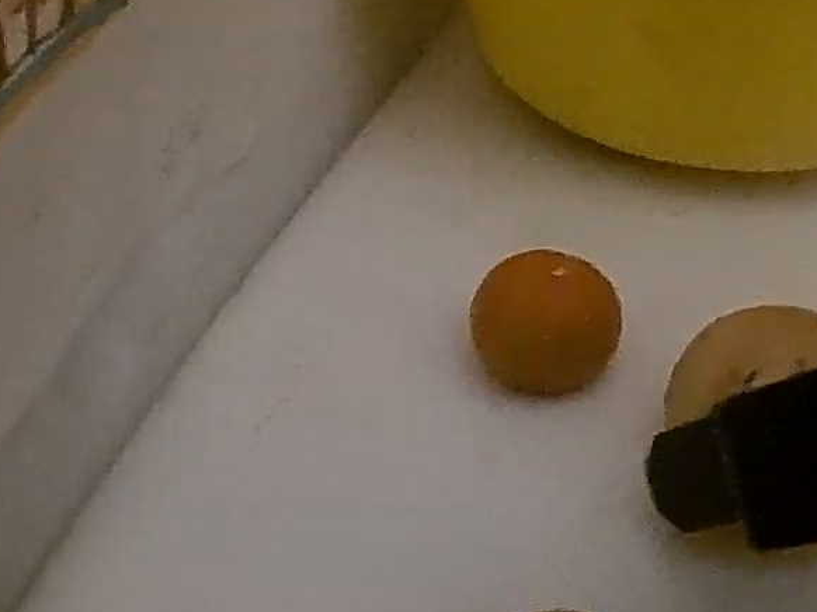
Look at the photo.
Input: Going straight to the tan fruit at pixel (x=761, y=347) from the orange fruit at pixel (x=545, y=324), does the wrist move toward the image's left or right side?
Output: right
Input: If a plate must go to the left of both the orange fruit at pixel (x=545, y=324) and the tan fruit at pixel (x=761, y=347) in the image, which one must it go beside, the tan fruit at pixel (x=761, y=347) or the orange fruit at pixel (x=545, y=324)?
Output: the orange fruit
